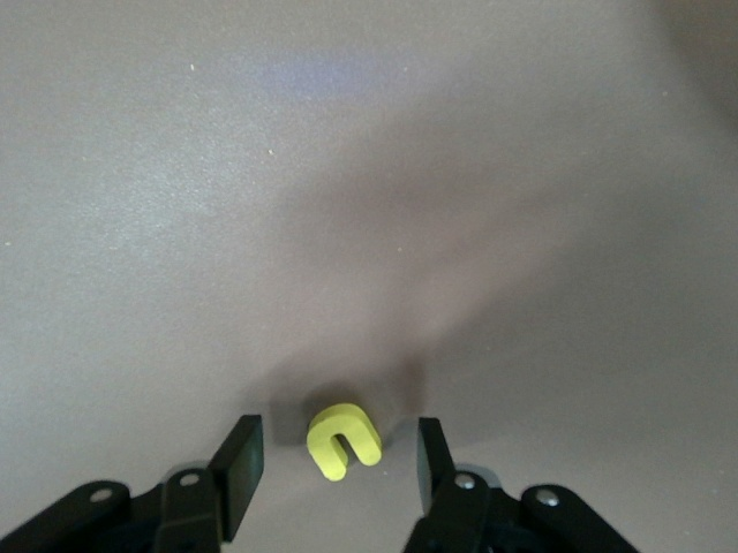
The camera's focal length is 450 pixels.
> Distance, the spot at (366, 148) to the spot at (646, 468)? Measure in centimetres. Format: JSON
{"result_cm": 15.7}
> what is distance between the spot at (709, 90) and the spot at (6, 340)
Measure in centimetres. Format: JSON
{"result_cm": 25.3}
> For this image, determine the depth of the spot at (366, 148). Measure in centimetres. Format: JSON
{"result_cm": 14.3}
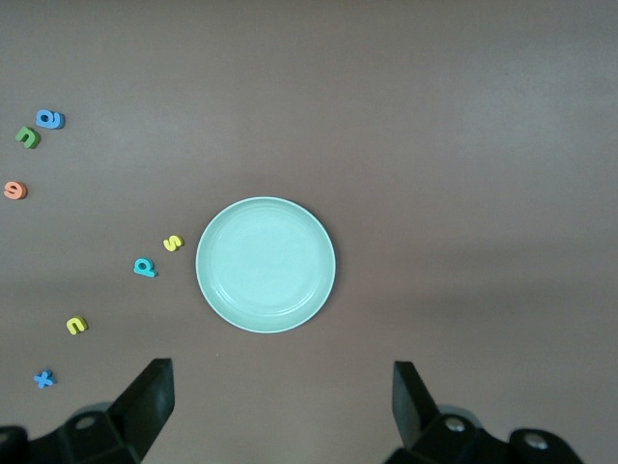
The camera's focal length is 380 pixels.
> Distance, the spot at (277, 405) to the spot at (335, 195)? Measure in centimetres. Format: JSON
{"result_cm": 34.3}
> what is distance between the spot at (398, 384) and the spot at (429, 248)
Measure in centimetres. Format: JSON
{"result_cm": 43.4}
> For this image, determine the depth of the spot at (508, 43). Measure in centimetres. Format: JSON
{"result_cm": 50.5}
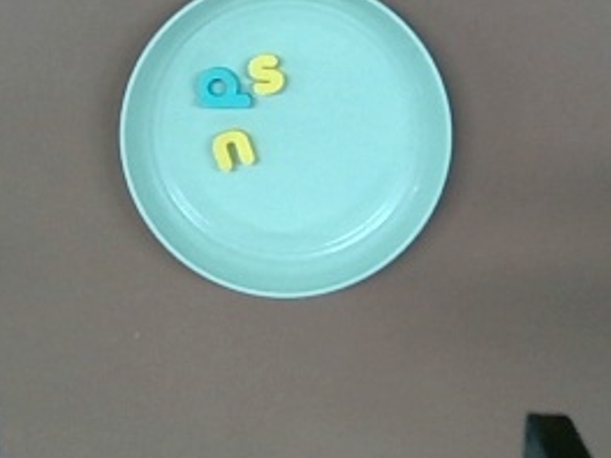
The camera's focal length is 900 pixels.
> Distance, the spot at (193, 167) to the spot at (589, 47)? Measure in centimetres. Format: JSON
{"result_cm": 25.6}
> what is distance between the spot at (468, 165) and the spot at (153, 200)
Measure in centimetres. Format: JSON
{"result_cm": 19.7}
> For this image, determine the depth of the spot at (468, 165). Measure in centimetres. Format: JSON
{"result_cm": 56.3}
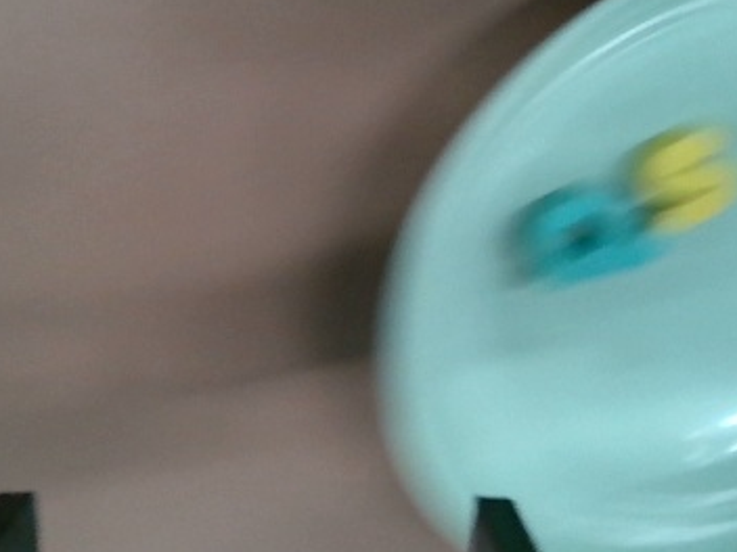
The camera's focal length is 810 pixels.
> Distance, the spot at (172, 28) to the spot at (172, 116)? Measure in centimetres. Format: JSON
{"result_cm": 2.2}
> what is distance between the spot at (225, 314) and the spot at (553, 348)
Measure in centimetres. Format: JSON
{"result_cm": 9.3}
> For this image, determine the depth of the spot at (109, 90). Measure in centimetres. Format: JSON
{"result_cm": 19.3}
